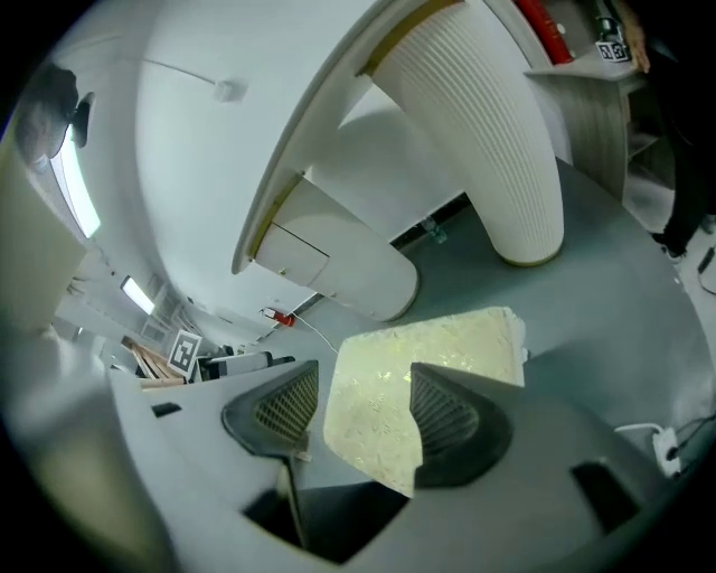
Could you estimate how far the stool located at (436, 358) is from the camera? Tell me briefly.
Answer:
Along the camera's viewing axis, the stool located at (436, 358) is 19.4 centimeters out.
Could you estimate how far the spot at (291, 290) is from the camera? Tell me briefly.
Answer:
Along the camera's viewing axis, the spot at (291, 290) is 171.2 centimeters out.
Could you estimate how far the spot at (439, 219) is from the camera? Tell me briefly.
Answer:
Along the camera's viewing axis, the spot at (439, 219) is 89.1 centimeters out.
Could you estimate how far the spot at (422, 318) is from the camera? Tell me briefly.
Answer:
Along the camera's viewing axis, the spot at (422, 318) is 75.2 centimeters out.
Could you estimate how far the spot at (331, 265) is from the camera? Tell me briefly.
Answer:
Along the camera's viewing axis, the spot at (331, 265) is 61.9 centimeters out.
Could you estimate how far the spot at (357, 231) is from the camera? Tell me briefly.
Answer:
Along the camera's viewing axis, the spot at (357, 231) is 66.0 centimeters out.
